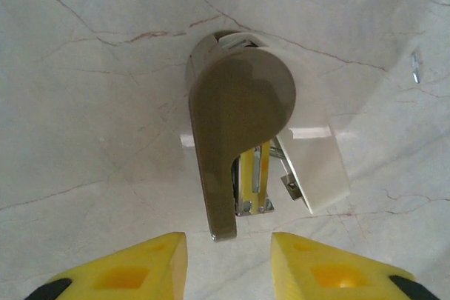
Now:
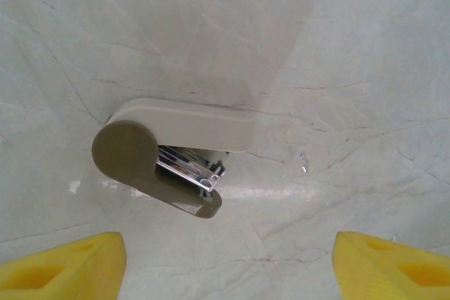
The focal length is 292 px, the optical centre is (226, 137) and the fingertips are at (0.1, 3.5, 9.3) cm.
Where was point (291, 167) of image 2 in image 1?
[395, 76]
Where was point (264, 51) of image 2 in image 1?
out of view
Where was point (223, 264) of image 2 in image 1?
[287, 223]
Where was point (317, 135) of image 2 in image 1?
[445, 15]
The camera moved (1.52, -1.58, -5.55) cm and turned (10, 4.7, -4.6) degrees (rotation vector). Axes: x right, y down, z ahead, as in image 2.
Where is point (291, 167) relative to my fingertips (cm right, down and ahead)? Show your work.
In image 1: (395, 76)
Lens distortion: small
With the camera's turn undone = (395, 76) rotated by (-10, -4.7, 4.6) degrees = (364, 141)
Shift in x = 364 - 291 = 73 px
Pixels from centre = 364 - 226 = 138 px
Depth = (focal length * move right - pixels from centre * move ahead) / shift = (292 * 1.52 - 138 * (-5.55)) / 73 = (443.84 - (-765.9)) / 73 = 1209.74 / 73 = 16.6 cm
Right of the camera = (x - centre x) * depth / focal length = (291 - 226) * 16.6 / 292 = 3.7 cm
Down from the camera = (y - centre y) * depth / focal length = (167 - 137) * 16.6 / 292 = 1.7 cm
From the fingertips = (right, down, depth) - fingertips = (3.7, 1.7, 16.6) - (0.1, 3.5, 9.3) = (3.6, -1.8, 7.3) cm
Would the fingertips close on that exact spot? no
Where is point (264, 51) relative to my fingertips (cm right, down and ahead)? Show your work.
In image 1: out of view, so can't triangulate
Depth ≈ 13.9 cm
Right of the camera = (x - centre x) * depth / focal length = (264 - 226) * 13.9 / 292 = 1.8 cm
Down from the camera = (y - centre y) * depth / focal length = (51 - 137) * 13.9 / 292 = -4.1 cm
From the fingertips = (right, down, depth) - fingertips = (1.8, -4.1, 13.9) - (0.1, 3.5, 9.3) = (1.7, -7.6, 4.6) cm
Would the fingertips close on that exact spot? no
